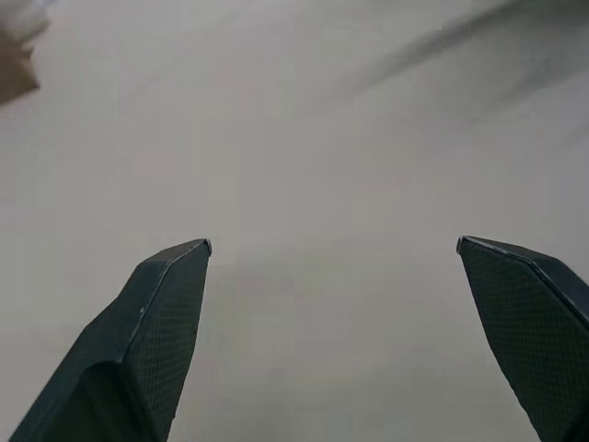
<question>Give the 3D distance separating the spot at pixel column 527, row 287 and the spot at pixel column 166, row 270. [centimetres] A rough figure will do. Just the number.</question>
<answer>7</answer>
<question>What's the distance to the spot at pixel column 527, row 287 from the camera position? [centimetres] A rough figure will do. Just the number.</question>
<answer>7</answer>
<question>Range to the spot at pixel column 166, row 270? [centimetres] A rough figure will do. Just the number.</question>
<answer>7</answer>
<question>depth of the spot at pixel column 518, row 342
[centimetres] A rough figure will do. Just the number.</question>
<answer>7</answer>
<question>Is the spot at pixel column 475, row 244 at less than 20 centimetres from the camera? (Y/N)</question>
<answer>Y</answer>
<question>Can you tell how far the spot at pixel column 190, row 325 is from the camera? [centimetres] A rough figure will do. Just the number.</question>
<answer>8</answer>
